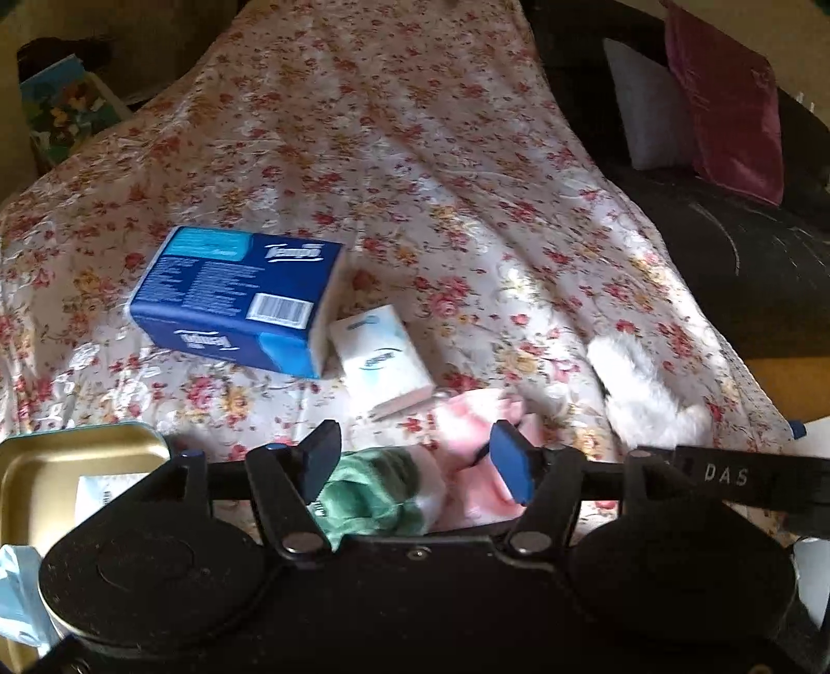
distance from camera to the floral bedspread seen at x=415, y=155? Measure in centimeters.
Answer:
48.5 cm
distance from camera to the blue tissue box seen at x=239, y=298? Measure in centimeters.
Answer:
23.5 cm
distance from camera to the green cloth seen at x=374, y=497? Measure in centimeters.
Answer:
18.0 cm
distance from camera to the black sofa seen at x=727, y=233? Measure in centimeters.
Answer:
56.4 cm
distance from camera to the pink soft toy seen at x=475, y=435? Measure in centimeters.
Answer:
23.4 cm
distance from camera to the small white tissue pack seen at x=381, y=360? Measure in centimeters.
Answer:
25.6 cm
